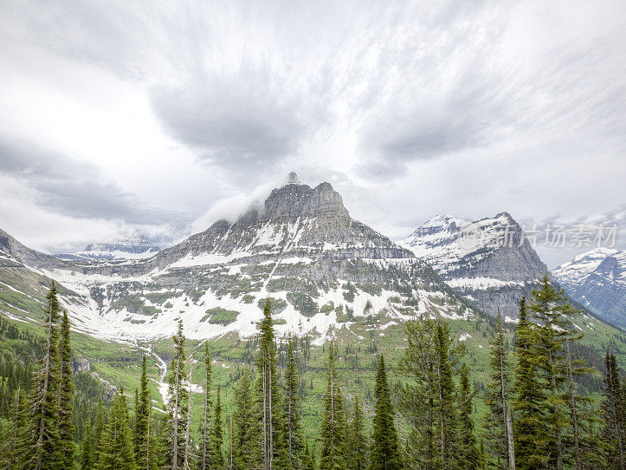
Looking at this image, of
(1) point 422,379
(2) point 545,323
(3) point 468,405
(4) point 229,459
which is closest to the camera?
(2) point 545,323

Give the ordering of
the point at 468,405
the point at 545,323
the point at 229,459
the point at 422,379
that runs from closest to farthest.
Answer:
1. the point at 545,323
2. the point at 422,379
3. the point at 468,405
4. the point at 229,459

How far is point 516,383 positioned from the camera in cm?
2805

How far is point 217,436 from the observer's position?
164 ft

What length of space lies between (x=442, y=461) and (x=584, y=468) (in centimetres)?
1605

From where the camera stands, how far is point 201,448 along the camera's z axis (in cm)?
4460

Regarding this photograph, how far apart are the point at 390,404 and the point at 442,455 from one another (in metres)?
10.7

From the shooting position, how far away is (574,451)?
26069 millimetres

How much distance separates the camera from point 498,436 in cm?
2812

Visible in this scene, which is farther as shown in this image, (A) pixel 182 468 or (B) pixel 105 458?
(B) pixel 105 458

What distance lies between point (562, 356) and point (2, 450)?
2175 inches

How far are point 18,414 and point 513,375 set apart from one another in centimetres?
5000

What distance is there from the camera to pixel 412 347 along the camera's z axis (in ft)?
108

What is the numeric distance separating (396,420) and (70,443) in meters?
37.7

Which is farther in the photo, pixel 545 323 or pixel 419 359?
pixel 419 359

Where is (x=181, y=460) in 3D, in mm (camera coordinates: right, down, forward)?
(-15600, 26630, 37236)

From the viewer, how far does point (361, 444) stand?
48166mm

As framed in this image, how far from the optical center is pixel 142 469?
134ft

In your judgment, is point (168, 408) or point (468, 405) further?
point (468, 405)

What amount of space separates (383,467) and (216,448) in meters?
27.8

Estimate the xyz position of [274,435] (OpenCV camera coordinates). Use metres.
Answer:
(-4.71, 24.56, 38.79)

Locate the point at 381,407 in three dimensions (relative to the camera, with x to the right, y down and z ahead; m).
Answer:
(8.21, 21.01, 38.84)

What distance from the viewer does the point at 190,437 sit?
33720mm
